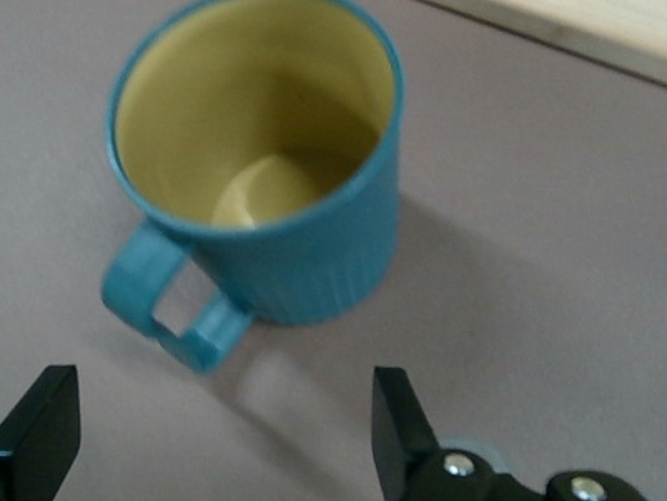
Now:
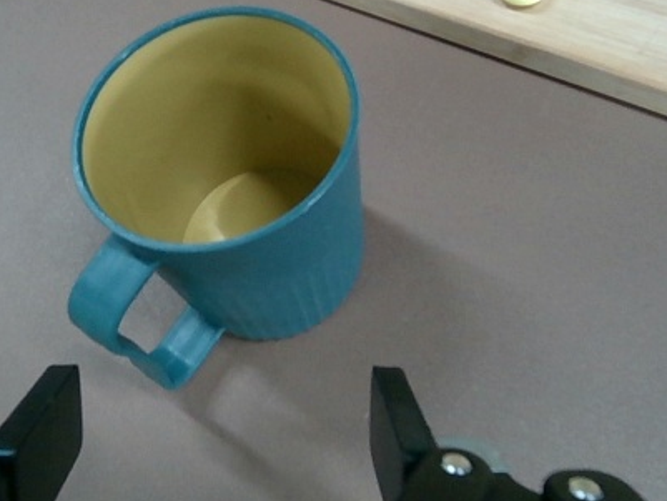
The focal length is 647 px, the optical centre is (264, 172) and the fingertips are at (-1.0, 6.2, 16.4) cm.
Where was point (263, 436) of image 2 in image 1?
[292, 422]
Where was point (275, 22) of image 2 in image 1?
[314, 1]
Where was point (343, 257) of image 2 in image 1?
[379, 243]
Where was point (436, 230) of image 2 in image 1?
[471, 215]
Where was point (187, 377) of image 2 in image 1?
[217, 361]
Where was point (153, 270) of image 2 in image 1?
[187, 254]
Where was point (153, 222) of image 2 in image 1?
[183, 203]
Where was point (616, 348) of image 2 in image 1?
[658, 339]
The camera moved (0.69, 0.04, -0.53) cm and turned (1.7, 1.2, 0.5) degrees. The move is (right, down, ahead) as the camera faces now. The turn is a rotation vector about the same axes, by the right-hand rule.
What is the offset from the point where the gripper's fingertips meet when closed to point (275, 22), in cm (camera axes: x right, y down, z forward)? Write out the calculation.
Same point in image 1: (314, 1)
Lens distortion: small
Without the rotation = (314, 1) rotated by (-1.7, -1.2, -0.5) degrees = (299, 21)
Disparity in x = 299 − 275 = 24 px
Pixels from centre = 299 − 264 = 35 px
Depth = (focal length × move right − pixels from centre × move ahead) ÷ disparity = (647 × 0.69 − 35 × (-0.53)) ÷ 24 = (446.43 − (-18.55)) ÷ 24 = 464.98 ÷ 24 = 19.4 cm
Right of the camera = (x − centre x) × depth ÷ focal length = (275 − 264) × 19.4 ÷ 647 = 0.3 cm
Down from the camera = (y − centre y) × depth ÷ focal length = (22 − 172) × 19.4 ÷ 647 = -4.5 cm
Offset = (right, down, depth) − fingertips = (0.3, -4.5, 19.4) − (-1.0, 6.2, 16.4) = (1.3, -10.7, 3.0) cm
Between the fingers? no
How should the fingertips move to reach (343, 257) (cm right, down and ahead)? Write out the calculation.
Same point in image 1: (379, 243)
Lens distortion: small
Without the rotation = (379, 243) rotated by (-1.7, -1.2, -0.5) degrees = (366, 261)
Disparity in x = 366 − 343 = 23 px
Pixels from centre = 366 − 264 = 102 px
Depth = (focal length × move right − pixels from centre × move ahead) ÷ disparity = (647 × 0.69 − 102 × (-0.53)) ÷ 23 = (446.43 − (-54.06)) ÷ 23 = 500.49 ÷ 23 = 21.8 cm
Right of the camera = (x − centre x) × depth ÷ focal length = (343 − 264) × 21.8 ÷ 647 = 2.7 cm
Down from the camera = (y − centre y) × depth ÷ focal length = (257 − 172) × 21.8 ÷ 647 = 2.9 cm
Offset = (right, down, depth) − fingertips = (2.7, 2.9, 21.8) − (-1.0, 6.2, 16.4) = (3.7, -3.3, 5.4) cm
Between the fingers? no
